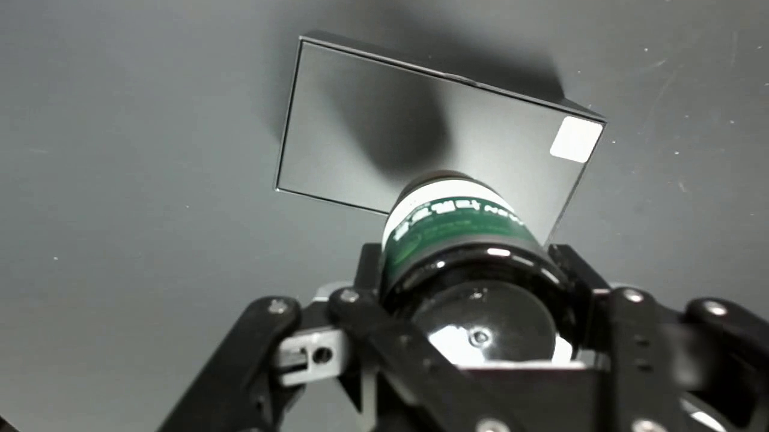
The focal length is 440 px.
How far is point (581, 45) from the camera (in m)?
0.335
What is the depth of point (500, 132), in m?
0.286
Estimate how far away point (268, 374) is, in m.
0.095
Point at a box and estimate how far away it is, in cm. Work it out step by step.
Pixel: (396, 117)
Endpoints: (288, 109), (581, 173)
Span in the image = √((581 − 288)² + (173 − 109)²) = 300 px
Actual span ≈ 19.9 cm
Depth = focal length × actual span ÷ span in the image = 440 × 19.9 ÷ 300 = 29.2 cm
